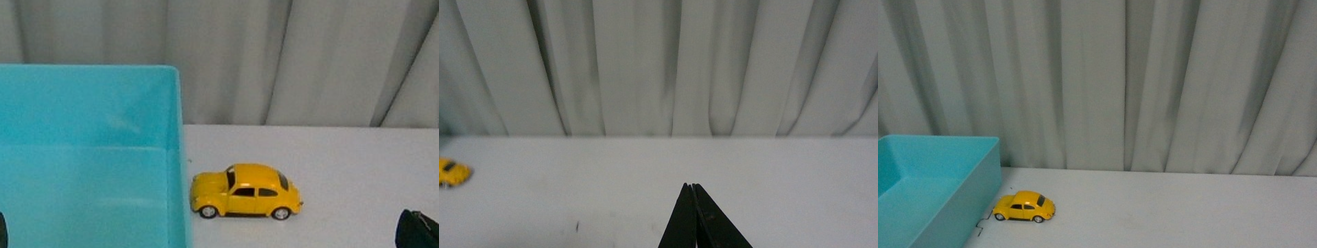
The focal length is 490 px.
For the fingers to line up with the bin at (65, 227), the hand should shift 0.087 m left.
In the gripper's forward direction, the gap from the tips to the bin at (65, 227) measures 0.258 m.
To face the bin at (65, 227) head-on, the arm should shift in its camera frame down.
